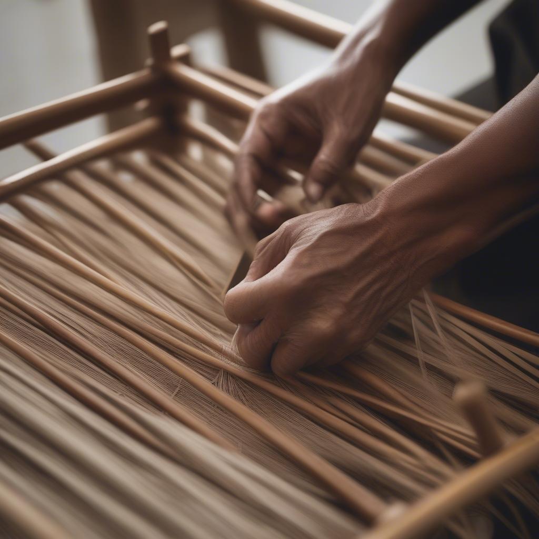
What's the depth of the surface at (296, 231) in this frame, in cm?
Approximately 62.0 cm.

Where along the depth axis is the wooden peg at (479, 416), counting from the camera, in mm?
Its depth is about 491 mm.

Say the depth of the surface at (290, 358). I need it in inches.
Depth: 23.5 in.

